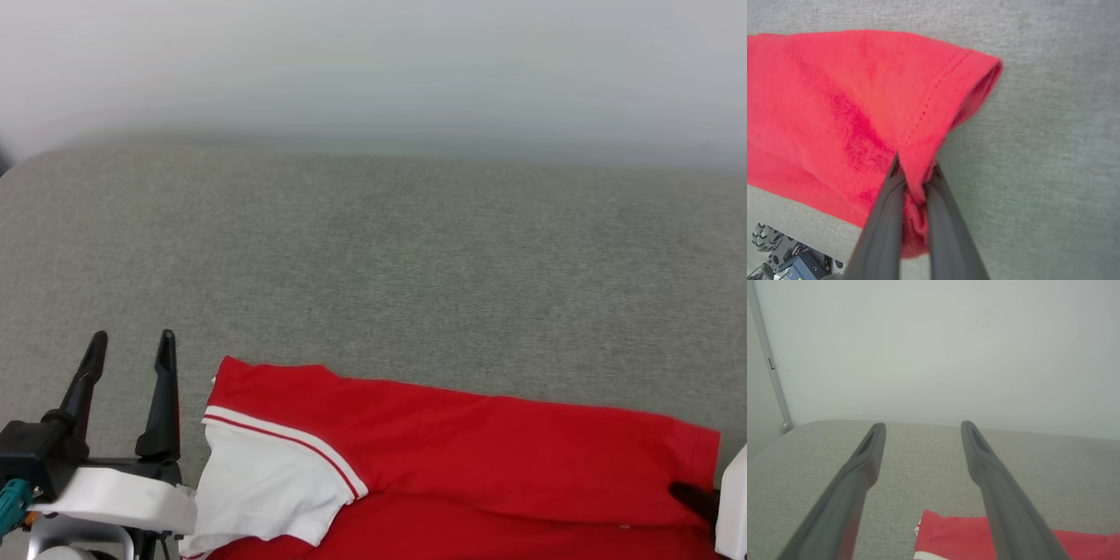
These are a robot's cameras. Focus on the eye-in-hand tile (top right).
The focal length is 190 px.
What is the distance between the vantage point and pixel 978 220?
119mm

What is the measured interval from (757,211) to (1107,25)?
0.33 m

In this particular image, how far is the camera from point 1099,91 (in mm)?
97

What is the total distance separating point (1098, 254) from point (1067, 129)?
0.07 meters

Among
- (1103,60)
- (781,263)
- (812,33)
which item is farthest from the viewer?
(781,263)

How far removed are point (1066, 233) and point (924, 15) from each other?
0.15m

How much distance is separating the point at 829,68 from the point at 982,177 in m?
0.12

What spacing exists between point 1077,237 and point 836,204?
16.4 cm

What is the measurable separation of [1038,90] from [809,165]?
0.16 m

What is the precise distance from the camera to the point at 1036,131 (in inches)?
4.13

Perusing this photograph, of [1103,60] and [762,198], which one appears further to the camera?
[762,198]

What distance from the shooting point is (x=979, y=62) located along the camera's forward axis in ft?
0.30

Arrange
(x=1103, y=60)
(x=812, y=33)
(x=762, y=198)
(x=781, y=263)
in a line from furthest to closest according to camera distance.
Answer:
(x=781, y=263) → (x=762, y=198) → (x=812, y=33) → (x=1103, y=60)

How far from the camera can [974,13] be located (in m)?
0.10

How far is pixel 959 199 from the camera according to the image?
0.393 ft

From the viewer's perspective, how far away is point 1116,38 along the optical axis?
93mm

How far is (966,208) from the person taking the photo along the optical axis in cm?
12.0

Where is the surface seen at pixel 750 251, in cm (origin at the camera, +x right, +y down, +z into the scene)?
(-79.8, 49.2, 71.2)

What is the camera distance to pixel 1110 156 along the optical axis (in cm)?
9.9

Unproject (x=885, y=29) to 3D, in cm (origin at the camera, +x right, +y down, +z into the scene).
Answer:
(-3.1, -7.1, 11.7)

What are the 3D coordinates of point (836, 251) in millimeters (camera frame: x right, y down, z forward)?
(-89, 103, 164)

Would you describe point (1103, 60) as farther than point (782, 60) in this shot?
No

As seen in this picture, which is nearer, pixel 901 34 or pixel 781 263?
pixel 901 34
